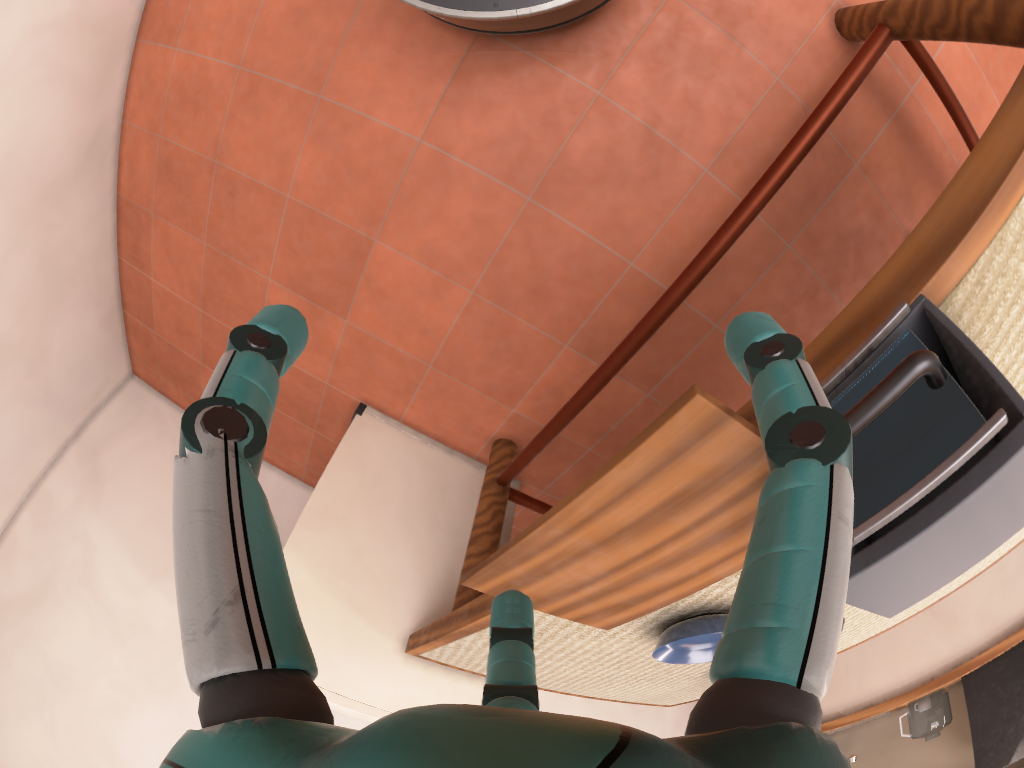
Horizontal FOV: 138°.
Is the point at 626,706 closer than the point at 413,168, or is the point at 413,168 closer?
the point at 413,168

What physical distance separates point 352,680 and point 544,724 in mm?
1146

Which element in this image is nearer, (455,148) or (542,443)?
(455,148)

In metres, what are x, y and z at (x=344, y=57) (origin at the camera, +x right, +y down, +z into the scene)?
(-0.399, -0.778, 0.745)

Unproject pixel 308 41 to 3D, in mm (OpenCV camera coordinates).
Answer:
(-499, -840, 715)

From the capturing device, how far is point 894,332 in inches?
8.94

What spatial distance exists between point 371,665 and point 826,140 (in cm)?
171.5

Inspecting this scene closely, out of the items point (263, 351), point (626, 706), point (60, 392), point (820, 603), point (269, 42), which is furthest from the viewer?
point (626, 706)

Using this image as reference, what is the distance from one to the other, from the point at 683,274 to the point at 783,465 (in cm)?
83.5

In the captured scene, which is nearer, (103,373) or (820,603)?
(820,603)

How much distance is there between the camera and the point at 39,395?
93.6 cm

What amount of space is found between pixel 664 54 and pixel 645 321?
60.5 cm

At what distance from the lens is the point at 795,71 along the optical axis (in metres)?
0.615

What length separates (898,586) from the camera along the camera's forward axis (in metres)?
0.194

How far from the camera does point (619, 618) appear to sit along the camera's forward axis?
1.806 feet

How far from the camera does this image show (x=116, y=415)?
1.442 metres

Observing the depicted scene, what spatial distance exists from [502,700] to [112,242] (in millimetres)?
2005

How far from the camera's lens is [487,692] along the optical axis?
4.49 inches

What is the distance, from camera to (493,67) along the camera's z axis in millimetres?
748

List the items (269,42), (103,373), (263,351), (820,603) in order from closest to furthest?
(820,603)
(263,351)
(269,42)
(103,373)

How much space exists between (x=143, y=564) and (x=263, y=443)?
1973 millimetres

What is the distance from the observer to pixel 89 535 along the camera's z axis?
1.065m

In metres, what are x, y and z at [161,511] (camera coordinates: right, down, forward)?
(-1.533, 0.558, 1.351)
